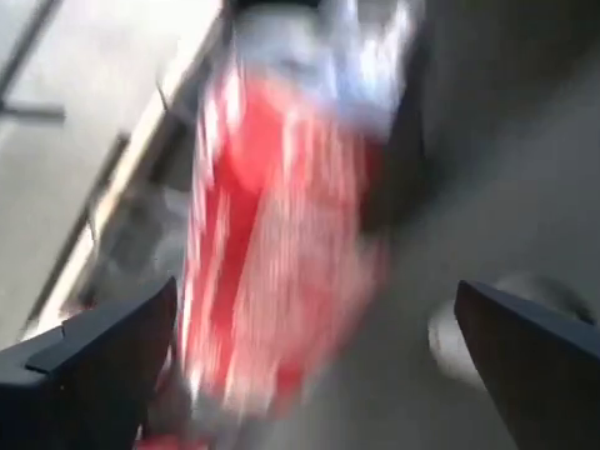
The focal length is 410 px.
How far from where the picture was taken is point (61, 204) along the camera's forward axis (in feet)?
4.51

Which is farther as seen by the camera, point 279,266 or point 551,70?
point 551,70

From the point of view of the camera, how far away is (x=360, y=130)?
0.312 feet

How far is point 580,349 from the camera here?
0.07 metres

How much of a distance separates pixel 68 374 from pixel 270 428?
335 mm

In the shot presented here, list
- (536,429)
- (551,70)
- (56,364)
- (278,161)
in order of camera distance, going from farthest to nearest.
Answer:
(551,70) → (278,161) → (536,429) → (56,364)

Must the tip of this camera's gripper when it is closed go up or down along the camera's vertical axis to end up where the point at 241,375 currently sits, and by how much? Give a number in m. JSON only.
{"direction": "down", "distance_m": 0.039}

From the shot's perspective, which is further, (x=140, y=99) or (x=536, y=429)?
(x=140, y=99)

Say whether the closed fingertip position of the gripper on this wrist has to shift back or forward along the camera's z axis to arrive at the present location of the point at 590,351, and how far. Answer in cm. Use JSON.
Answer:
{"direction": "back", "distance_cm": 4.1}

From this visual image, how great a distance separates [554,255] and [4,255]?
160.7cm

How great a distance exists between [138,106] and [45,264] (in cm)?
63.4

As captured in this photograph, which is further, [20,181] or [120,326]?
[20,181]

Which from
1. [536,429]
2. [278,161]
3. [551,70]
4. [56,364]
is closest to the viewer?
[56,364]

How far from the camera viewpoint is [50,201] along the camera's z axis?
138.4 centimetres

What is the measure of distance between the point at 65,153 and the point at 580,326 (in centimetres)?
164.4

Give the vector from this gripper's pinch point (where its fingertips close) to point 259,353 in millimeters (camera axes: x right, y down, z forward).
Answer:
(-20, 27, 39)

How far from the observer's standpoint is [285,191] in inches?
4.20

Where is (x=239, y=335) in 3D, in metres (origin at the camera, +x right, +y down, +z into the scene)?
(-0.022, 0.040, 0.146)

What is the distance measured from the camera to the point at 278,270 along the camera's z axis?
0.404 feet

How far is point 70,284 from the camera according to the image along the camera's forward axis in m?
0.39

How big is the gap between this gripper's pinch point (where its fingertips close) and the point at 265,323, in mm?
36

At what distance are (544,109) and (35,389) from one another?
45.9cm

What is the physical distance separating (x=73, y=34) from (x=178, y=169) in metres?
1.52

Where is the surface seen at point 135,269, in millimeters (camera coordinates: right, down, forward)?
(-169, 46, 407)

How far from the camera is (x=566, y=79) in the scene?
403 mm

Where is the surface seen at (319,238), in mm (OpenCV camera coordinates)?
(5, 4, 113)

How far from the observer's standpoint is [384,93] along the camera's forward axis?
99 millimetres
